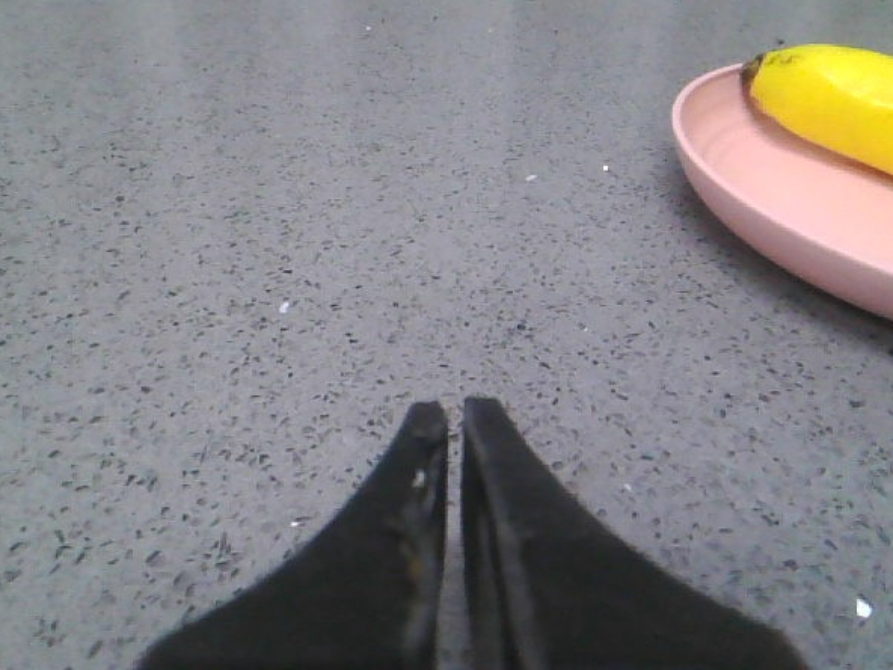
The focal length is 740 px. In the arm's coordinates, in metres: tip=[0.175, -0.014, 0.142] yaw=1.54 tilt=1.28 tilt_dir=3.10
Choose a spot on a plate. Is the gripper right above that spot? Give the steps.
Plate: pixel (783, 201)
Where the gripper would land: (432, 624)
Error right in the picture ≈ 0.127 m
Error up in the picture ≈ 0.165 m
Picture right, in the arm's axes = (cos(yaw), sin(yaw)) = (cos(1.54), sin(1.54)) = (0.031, 1.000)
Picture up, in the arm's axes = (-sin(yaw), cos(yaw)) = (-1.000, 0.031)
Move = error right × picture right + error up × picture up = 0.127 × (0.031, 1.000) + 0.165 × (-1.000, 0.031) = (-0.161, 0.132) m
Target = tip + move = (0.175, -0.014) + (-0.161, 0.132) = (0.014, 0.118) m
Distance to move = √((-0.161)² + 0.132²) = 0.208 m
Lined up (within 0.02 m)? 0.208 ≥ 0.02, so no
